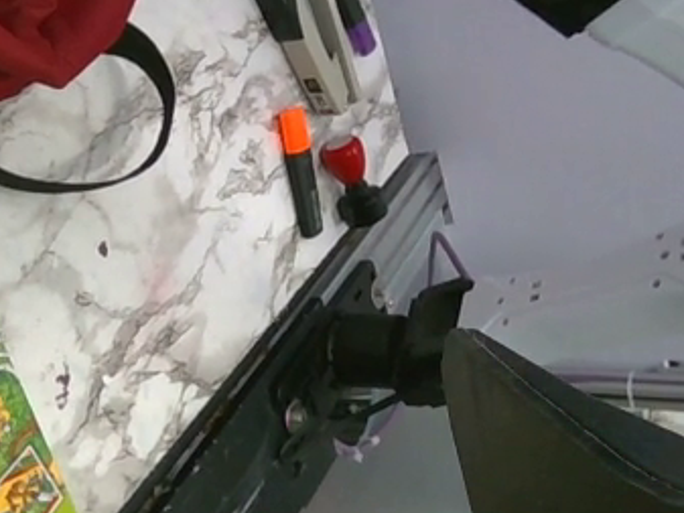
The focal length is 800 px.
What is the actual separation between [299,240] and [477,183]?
32.3 centimetres

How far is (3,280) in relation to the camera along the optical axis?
0.39m

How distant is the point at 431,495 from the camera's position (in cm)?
89.5

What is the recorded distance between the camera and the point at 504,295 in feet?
1.94

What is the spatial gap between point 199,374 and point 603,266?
272mm

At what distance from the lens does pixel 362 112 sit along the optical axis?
2.517ft

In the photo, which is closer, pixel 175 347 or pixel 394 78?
pixel 175 347

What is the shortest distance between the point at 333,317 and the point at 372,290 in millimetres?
80

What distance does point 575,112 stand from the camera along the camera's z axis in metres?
0.83

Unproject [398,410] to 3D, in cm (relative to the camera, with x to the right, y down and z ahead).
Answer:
(5.6, 15.6, 82.1)

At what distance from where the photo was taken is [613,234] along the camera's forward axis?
2.899 feet

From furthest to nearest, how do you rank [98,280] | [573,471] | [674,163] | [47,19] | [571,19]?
[674,163]
[98,280]
[47,19]
[571,19]
[573,471]

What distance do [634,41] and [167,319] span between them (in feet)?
1.03

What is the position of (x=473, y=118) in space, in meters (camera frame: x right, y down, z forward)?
(0.139, -0.148, 0.872)

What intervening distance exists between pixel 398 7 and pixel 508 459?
76.2 centimetres

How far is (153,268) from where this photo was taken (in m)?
0.49

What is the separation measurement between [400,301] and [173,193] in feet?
1.21

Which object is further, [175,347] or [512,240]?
[512,240]

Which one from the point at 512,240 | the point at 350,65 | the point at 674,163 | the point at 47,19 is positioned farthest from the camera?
the point at 512,240

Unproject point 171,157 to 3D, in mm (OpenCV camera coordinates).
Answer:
(-112, -65, 513)

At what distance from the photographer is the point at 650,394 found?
92.4 cm

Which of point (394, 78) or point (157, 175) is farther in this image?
point (394, 78)

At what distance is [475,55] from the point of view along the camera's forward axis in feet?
2.72
